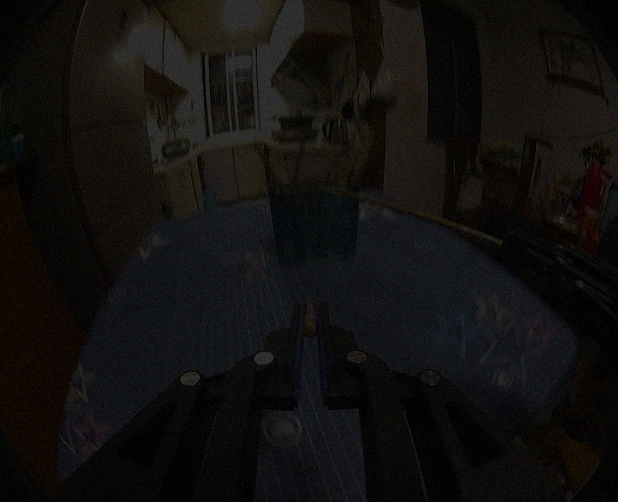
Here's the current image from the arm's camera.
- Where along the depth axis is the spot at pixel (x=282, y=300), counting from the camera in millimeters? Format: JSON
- {"value_mm": 337}
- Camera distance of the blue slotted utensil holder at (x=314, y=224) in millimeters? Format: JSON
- {"value_mm": 378}
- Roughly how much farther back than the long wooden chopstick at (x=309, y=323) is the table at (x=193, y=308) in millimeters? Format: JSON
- {"value_mm": 211}
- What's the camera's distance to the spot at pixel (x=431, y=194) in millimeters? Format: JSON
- {"value_mm": 1597}
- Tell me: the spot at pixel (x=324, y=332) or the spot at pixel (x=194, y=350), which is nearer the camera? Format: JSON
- {"value": "spot at pixel (x=324, y=332)"}
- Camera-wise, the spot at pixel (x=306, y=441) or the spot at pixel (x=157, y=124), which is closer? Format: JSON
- {"value": "spot at pixel (x=306, y=441)"}
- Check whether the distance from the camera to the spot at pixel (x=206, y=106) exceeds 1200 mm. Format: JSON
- {"value": true}
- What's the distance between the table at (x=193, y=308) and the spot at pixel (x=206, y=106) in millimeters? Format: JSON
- {"value_mm": 3391}
